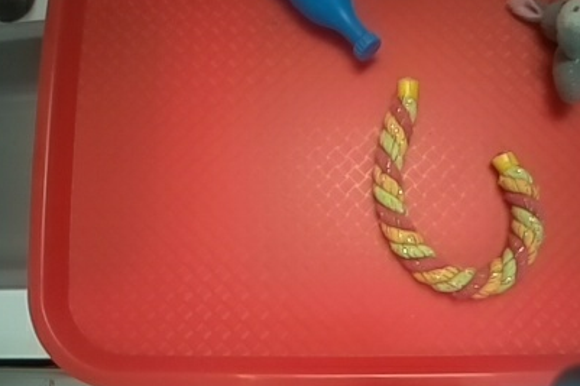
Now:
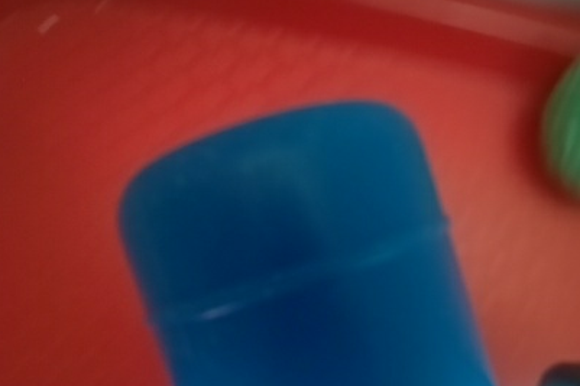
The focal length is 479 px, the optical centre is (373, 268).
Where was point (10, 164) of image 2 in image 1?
[115, 22]
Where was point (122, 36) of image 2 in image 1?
out of view
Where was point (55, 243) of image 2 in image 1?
[143, 49]
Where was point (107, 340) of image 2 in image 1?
[174, 84]
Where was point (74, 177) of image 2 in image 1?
[146, 20]
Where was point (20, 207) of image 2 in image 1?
[124, 38]
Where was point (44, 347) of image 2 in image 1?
[145, 95]
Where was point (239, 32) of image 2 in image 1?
out of view
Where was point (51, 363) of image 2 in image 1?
[149, 101]
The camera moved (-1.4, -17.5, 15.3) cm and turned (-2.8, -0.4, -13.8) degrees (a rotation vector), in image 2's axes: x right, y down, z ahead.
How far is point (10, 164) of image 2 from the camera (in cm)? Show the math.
Match in image 1: (115, 22)
Lens distortion: too large to triangulate
Depth by eye ≈ 13.1 cm
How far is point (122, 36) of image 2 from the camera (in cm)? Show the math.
Match in image 1: out of view, so can't triangulate
Depth by eye ≈ 13.1 cm
